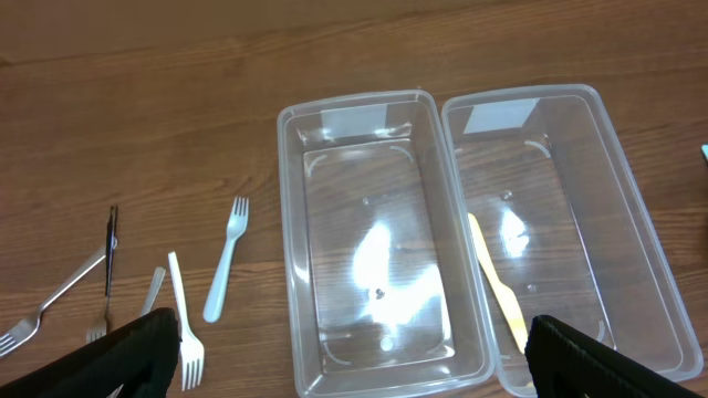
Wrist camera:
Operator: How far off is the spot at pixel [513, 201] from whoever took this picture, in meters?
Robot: The spot at pixel [513, 201] sits about 0.476m away.
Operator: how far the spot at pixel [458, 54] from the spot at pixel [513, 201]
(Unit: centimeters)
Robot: 24.8cm or so.
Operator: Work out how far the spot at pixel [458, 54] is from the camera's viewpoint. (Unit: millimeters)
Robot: Close to 557mm.
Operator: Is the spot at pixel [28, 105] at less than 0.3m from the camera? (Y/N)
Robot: N
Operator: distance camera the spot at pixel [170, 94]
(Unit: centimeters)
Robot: About 55.2cm.
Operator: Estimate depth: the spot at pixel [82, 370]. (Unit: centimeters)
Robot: 6.3cm or so.
